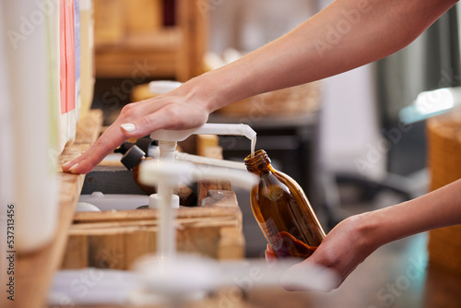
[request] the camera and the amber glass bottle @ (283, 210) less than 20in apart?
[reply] No
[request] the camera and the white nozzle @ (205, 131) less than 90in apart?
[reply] Yes
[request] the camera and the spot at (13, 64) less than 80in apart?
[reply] Yes
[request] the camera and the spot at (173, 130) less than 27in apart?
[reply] No
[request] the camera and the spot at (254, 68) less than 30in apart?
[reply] No
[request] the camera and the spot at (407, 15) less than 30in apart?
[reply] No
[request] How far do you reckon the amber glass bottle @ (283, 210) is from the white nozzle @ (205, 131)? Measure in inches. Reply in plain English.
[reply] Somewhere around 6.4in.
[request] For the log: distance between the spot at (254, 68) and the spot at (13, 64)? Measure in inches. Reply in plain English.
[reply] It's about 18.8in.
